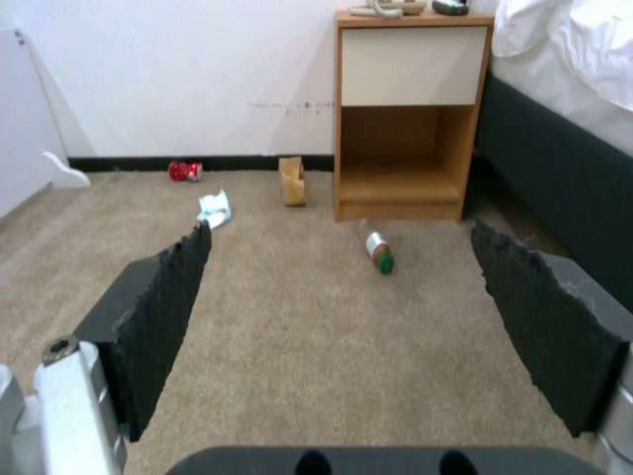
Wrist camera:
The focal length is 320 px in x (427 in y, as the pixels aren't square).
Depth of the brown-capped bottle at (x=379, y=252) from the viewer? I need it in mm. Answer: Approximately 828 mm
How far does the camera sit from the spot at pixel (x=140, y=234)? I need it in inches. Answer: Approximately 38.4 in
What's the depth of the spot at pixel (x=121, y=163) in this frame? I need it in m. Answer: Approximately 1.284 m
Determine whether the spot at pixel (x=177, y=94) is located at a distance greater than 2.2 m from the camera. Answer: No
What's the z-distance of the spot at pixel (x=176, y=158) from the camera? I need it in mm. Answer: Approximately 1274 mm
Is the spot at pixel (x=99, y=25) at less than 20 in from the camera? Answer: No
